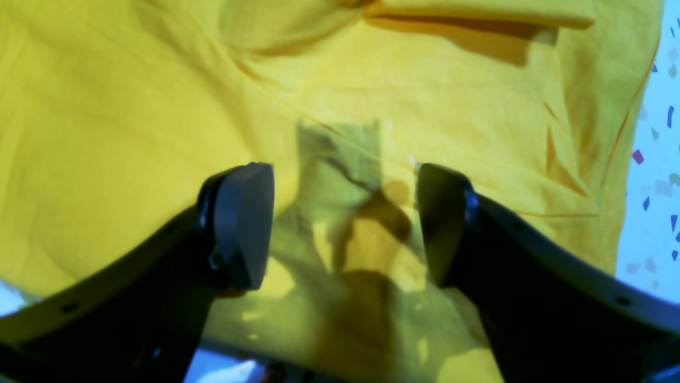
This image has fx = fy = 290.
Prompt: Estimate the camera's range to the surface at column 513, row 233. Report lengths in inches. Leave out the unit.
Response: 2.7

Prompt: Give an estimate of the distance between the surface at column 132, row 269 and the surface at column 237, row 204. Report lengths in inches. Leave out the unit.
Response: 1.1

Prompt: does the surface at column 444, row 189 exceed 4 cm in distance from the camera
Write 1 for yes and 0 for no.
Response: 1

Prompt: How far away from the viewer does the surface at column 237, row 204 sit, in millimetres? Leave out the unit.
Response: 80

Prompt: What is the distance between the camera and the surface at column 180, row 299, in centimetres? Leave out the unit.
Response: 7.2

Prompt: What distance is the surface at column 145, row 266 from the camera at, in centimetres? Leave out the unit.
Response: 6.2

